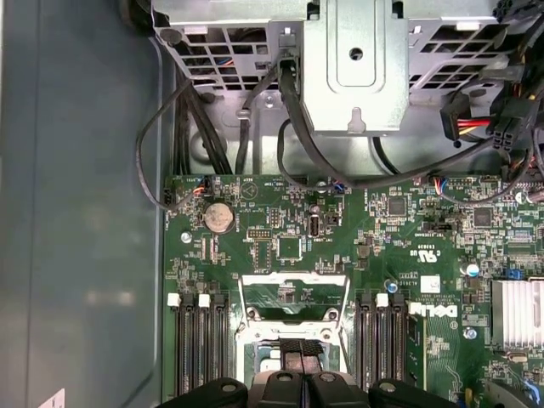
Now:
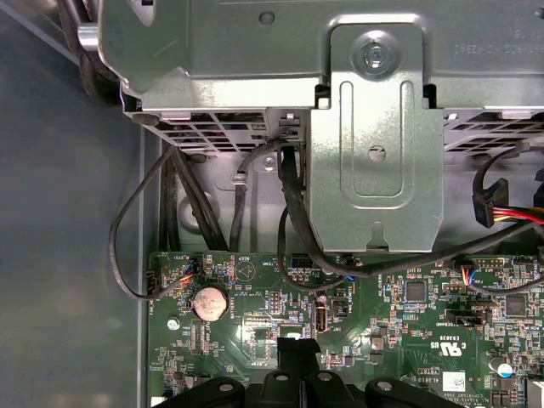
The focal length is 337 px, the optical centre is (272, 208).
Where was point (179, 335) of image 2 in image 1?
[191, 247]
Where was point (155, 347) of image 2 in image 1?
[170, 258]
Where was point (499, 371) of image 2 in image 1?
[467, 271]
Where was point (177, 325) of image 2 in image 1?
[189, 239]
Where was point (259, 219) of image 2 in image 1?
[261, 151]
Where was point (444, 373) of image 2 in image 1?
[422, 277]
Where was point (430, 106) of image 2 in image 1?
[398, 17]
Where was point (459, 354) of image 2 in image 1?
[434, 260]
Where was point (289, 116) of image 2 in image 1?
[287, 30]
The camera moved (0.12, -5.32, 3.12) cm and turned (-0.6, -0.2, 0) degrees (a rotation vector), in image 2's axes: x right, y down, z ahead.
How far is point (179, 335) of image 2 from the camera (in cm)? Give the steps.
In image 1: (191, 247)
Lens distortion: small
With the camera's turn undone = (191, 247) rotated by (0.6, 0.2, 0) degrees = (192, 243)
Disparity in y = 243 - 335 = -92 px
Pixels from centre = 243 - 208 = 35 px
Depth = (focal length × move down - pixels from centre × move ahead) / disparity = (337 × (-5.32) - 35 × 3.12) / (-92) = (-1792.84 - 109.2) / (-92) = -1902.04 / (-92) = 20.7 cm
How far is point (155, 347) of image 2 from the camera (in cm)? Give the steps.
In image 1: (170, 258)
Lens distortion: small
With the camera's turn undone = (170, 258) rotated by (0.6, 0.2, 0) degrees = (171, 254)
Disparity in y = 254 - 347 = -93 px
Pixels from centre = 254 - 208 = 46 px
Depth = (focal length × move down - pixels from centre × move ahead) / disparity = (337 × (-5.32) - 46 × 3.12) / (-93) = (-1792.84 - 143.52) / (-93) = -1936.36 / (-93) = 20.8 cm
